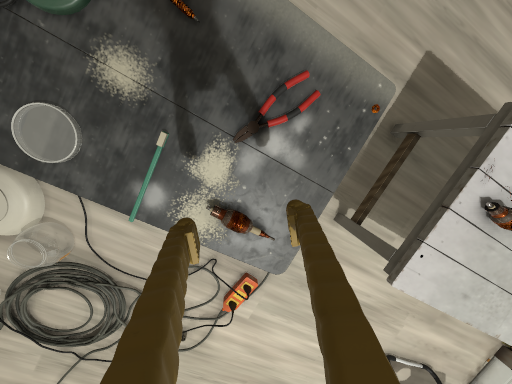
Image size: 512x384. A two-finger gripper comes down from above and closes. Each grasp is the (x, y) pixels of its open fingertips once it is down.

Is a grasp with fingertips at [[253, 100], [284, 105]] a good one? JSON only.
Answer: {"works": true}

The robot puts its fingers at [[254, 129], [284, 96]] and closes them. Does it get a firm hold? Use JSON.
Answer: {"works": false, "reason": "too_narrow"}

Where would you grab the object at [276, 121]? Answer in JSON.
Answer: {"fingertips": [[271, 85], [285, 127]]}

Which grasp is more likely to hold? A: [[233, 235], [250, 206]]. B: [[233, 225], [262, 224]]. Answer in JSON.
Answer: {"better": "A", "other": "finger_hits_object"}

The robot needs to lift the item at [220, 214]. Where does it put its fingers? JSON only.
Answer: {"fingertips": [[235, 233], [249, 209]]}

